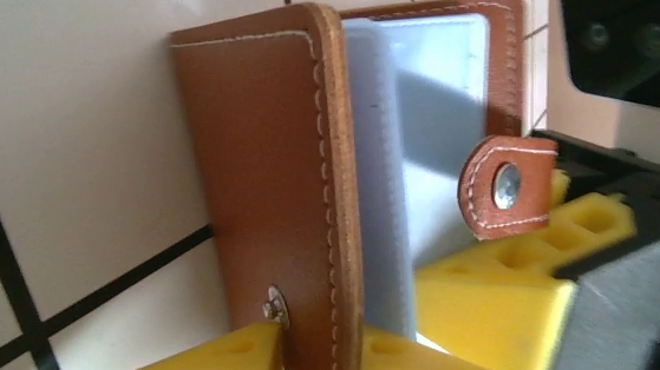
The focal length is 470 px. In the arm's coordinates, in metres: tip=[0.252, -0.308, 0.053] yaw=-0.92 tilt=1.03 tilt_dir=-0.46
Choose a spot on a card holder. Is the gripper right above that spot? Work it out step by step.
Card holder: at (261, 172)
Spot straight below the gripper: (168, 301)
Offset right in the picture ≈ -0.008 m (measured in the arm's xy plane; from this camera angle, the point appears right of the landing spot)
Offset up in the picture ≈ 0.035 m
Picture right, in the arm's axes = (cos(yaw), sin(yaw)) = (cos(-0.92), sin(-0.92)) = (0.606, -0.796)
Picture up, in the arm's axes = (-sin(yaw), cos(yaw)) = (0.796, 0.606)
Move = offset right × picture right + offset up × picture up = -0.008 × (0.606, -0.796) + 0.035 × (0.796, 0.606) = (0.023, 0.028) m
Goal = tip + move = (0.252, -0.308) + (0.023, 0.028) = (0.275, -0.280) m
Length of the move = √(0.023² + 0.028²) = 0.036 m
Lined up (within 0.02 m)? 0.036 ≥ 0.02, so no
